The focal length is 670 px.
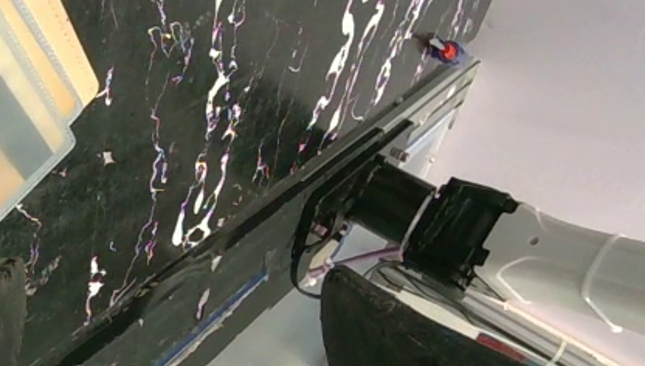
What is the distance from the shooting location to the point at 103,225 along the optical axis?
0.928ft

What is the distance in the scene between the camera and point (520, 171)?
2.838 ft

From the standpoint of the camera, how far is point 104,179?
0.872 feet

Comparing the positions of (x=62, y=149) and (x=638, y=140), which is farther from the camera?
(x=638, y=140)

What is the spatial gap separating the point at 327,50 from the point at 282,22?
0.254 feet

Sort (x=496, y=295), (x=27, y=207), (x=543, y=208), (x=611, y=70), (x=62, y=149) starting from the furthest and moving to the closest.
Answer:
(x=543, y=208), (x=611, y=70), (x=496, y=295), (x=27, y=207), (x=62, y=149)

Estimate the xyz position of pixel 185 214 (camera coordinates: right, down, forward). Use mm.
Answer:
(-73, 17, 352)

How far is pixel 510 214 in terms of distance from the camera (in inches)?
22.97

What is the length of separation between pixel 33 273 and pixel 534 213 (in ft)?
1.408

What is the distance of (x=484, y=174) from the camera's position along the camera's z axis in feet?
2.922

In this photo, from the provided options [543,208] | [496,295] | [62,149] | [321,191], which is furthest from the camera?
[543,208]

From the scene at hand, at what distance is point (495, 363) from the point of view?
0.094m

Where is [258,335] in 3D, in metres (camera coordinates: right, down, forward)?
(-0.059, 0.136, 0.600)

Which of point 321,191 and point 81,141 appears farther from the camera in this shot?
point 321,191

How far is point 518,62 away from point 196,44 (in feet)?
1.960

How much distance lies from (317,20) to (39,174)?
8.45 inches

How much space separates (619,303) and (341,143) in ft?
0.732

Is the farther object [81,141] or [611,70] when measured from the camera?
[611,70]

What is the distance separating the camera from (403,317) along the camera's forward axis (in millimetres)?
109

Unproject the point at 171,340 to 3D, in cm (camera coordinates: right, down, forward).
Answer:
(-9.9, 10.3, 42.7)

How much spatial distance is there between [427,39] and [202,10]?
0.371m

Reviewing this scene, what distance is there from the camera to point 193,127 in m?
0.314

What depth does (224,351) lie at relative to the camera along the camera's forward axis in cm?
53.4
